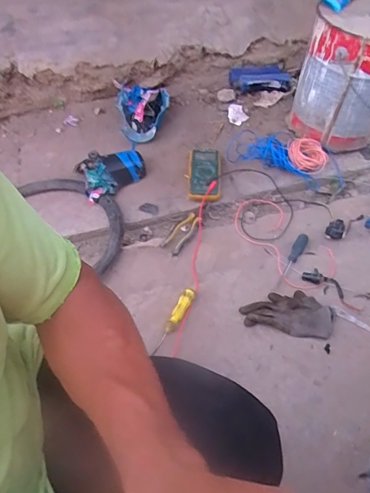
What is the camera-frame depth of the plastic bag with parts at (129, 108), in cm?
132.3
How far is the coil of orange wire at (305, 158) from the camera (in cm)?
114.1
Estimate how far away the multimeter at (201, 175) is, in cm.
114.8
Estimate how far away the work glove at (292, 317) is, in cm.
87.4
